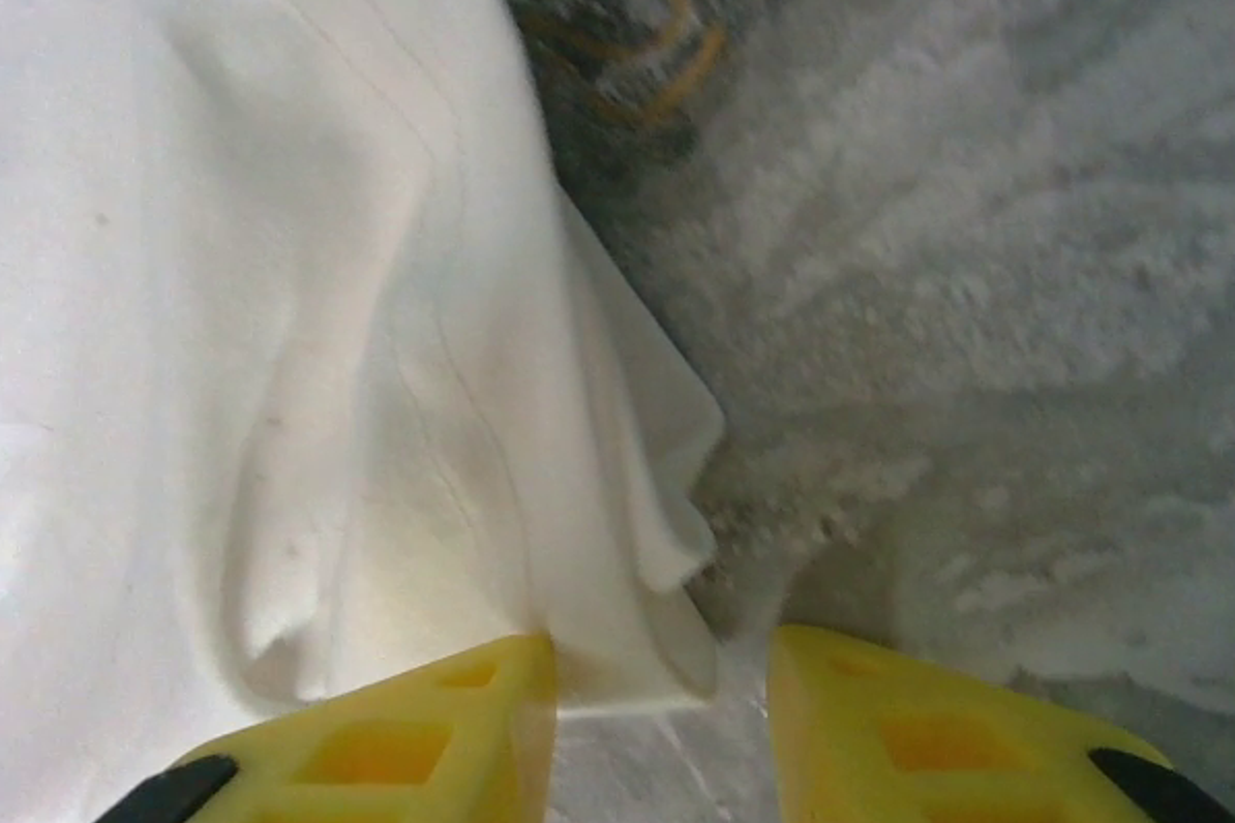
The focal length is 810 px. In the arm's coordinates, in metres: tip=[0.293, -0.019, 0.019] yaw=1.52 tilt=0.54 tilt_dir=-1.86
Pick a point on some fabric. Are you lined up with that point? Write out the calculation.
Fabric: pixel (340, 414)
Spot straight below the gripper: (663, 666)
Error right in the image ≈ -0.050 m
Error up in the image ≈ 0.022 m
Image right, in the arm's axes = (cos(yaw), sin(yaw)) = (cos(1.52), sin(1.52)) = (0.051, 0.999)
Image up, in the arm's axes = (-sin(yaw), cos(yaw)) = (-0.999, 0.051)
Move = error right × image right + error up × image up = -0.050 × (0.051, 0.999) + 0.022 × (-0.999, 0.051) = (-0.025, -0.049) m
Goal = tip + move = (0.293, -0.019) + (-0.025, -0.049) = (0.268, -0.068) m
Distance to move = √((-0.025)² + (-0.049)²) = 0.055 m
Lined up (within 0.02 m)? 0.055 ≥ 0.02, so no
